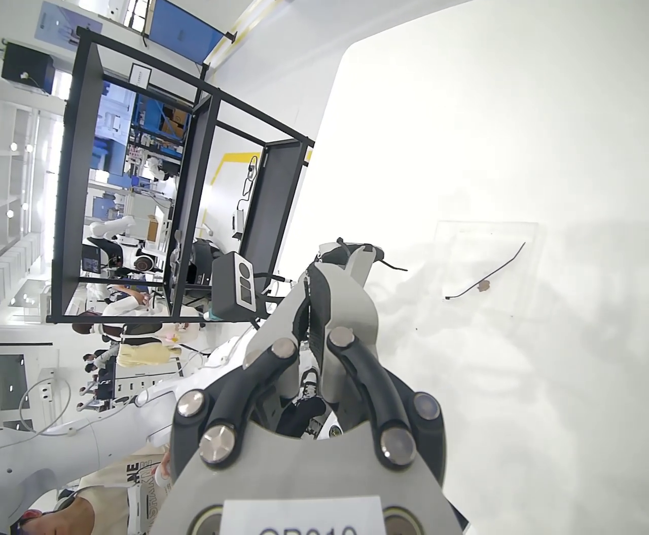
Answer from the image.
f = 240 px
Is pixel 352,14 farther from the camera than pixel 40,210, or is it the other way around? pixel 40,210
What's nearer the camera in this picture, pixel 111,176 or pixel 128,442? pixel 128,442
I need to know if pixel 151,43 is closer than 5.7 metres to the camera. yes
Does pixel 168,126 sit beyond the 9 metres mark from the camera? no
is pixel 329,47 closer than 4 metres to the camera yes
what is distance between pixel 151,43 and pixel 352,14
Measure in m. 3.9 metres
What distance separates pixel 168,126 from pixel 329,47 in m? 3.2 metres
